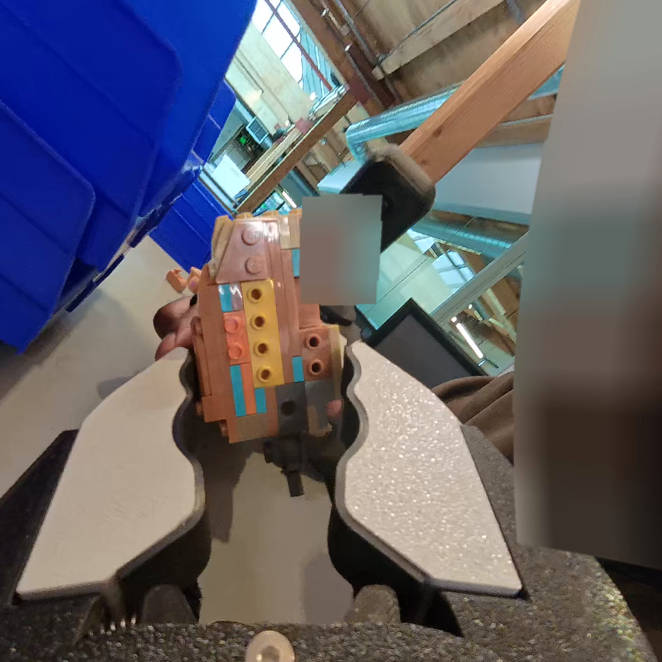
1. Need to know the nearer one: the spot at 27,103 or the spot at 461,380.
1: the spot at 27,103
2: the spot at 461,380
1
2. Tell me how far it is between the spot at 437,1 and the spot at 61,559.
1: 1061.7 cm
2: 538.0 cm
2
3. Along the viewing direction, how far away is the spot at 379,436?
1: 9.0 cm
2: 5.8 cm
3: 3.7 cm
1
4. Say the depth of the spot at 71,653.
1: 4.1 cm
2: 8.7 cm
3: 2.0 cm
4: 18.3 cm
1
